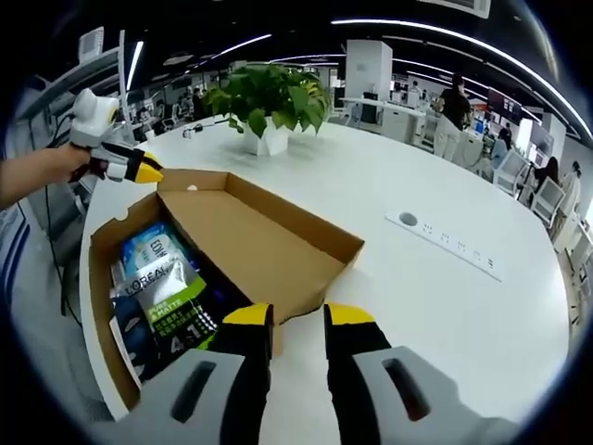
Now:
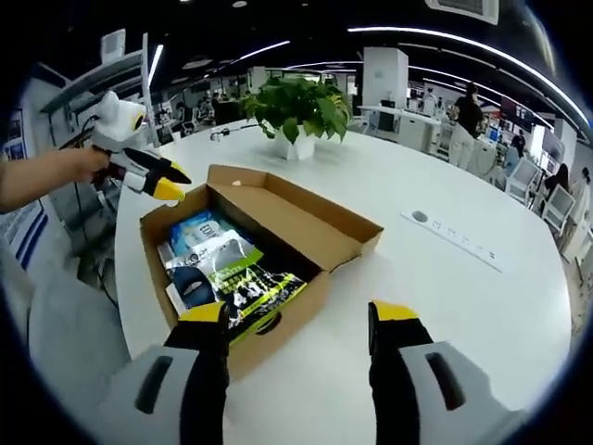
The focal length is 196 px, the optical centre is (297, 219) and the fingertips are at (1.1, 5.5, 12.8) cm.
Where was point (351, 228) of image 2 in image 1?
[325, 241]
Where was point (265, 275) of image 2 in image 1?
[205, 315]
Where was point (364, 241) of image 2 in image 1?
[342, 261]
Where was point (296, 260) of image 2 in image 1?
[239, 297]
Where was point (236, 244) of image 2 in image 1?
[179, 269]
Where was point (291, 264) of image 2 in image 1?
[236, 301]
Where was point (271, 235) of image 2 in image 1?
[210, 263]
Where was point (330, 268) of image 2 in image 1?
[280, 320]
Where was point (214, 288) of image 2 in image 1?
[151, 328]
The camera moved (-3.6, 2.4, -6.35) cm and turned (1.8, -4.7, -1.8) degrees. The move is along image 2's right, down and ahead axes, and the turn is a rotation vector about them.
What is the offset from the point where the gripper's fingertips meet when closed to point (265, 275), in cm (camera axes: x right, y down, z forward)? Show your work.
Match in image 1: (205, 315)
Lens distortion: too large to triangulate
Estimated depth ~ 21.3 cm
Right of the camera ~ -3.6 cm
Down from the camera ~ 6.4 cm
From the fingertips = (right, down, depth) - fingertips = (-3.6, 6.4, 21.3) - (1.1, 5.5, 12.8) = (-4.7, 0.9, 8.5) cm
Would the fingertips close on that exact spot? no
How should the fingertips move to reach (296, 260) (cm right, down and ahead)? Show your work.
Match in image 1: (239, 297)
Lens distortion: too large to triangulate
Estimated depth ~ 21.5 cm
Right of the camera = (x - centre x) * depth / focal length = (296 - 297) * 21.5 / 196 = -0.1 cm
Down from the camera = (y - centre y) * depth / focal length = (260 - 219) * 21.5 / 196 = 4.5 cm
From the fingertips = (right, down, depth) - fingertips = (-0.1, 4.5, 21.5) - (1.1, 5.5, 12.8) = (-1.2, -1.0, 8.7) cm
Would the fingertips close on that exact spot? no
